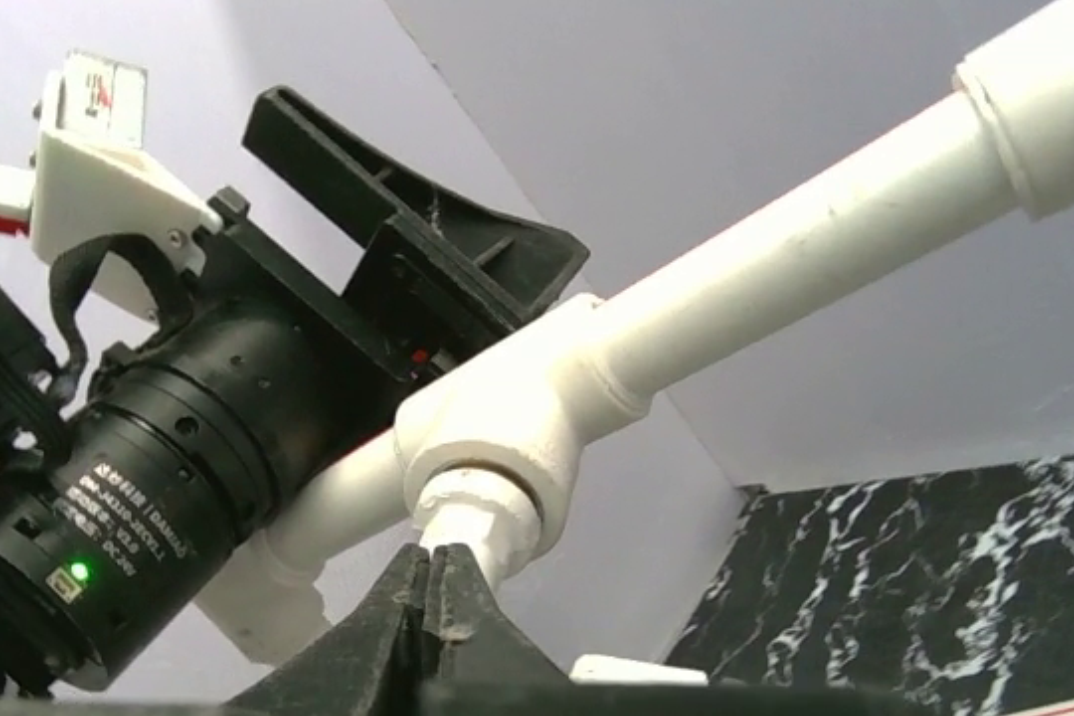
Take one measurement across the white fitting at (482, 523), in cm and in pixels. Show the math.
True size ~ 2.7 cm
Edge pixels: (424, 489), (534, 554)
Size in pixels = sqrt((534 - 424)**2 + (554 - 489)**2) = 128 px
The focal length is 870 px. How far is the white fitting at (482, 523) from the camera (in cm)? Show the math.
Distance = focal length * true size / size in pixels = 870 * 2.7 / 128 = 18.4 cm
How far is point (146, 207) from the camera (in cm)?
24.9
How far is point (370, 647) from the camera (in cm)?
9.6
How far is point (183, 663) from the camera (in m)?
0.573
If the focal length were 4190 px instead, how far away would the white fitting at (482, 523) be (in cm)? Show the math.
Distance = focal length * true size / size in pixels = 4190 * 2.7 / 128 = 88.4 cm
